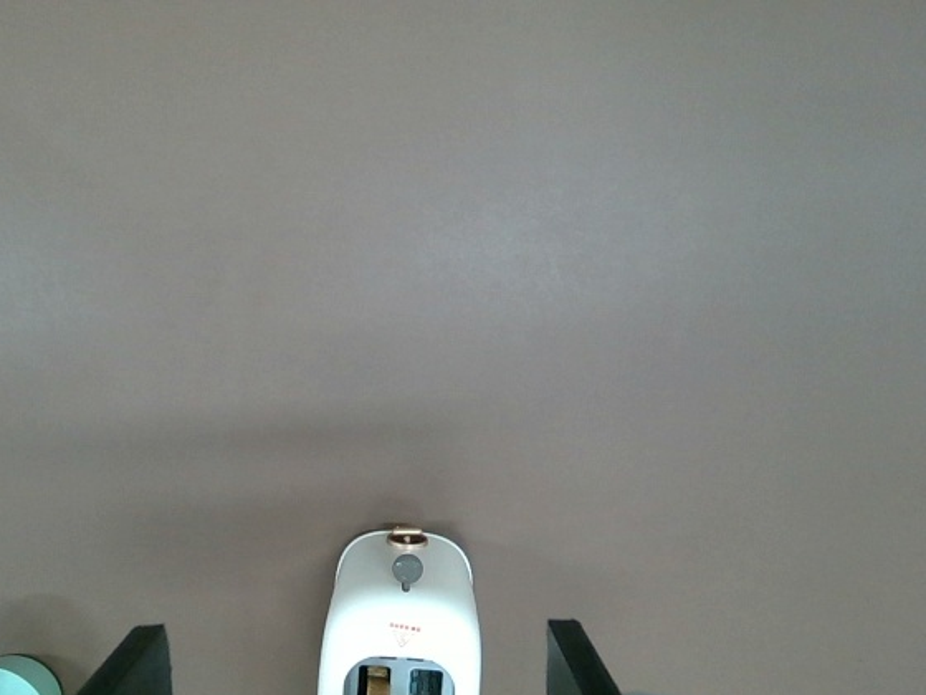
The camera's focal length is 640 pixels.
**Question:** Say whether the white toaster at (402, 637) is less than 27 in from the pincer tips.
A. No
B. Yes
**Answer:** B

